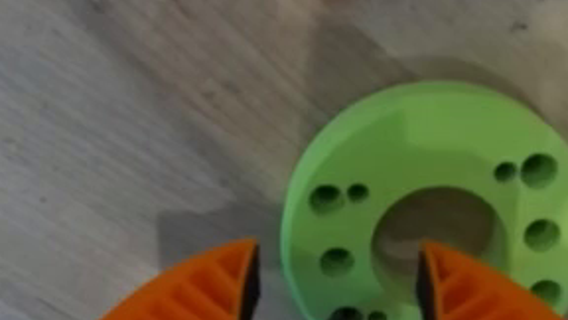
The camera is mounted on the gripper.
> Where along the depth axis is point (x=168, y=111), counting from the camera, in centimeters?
~20.8 cm
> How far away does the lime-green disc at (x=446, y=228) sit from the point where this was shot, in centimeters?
~22.0 cm
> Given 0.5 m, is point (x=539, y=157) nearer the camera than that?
yes
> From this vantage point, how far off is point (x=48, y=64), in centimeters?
~20.6 cm
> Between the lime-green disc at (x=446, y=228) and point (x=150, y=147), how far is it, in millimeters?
~92 mm
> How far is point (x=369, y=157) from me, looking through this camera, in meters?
~0.188 m
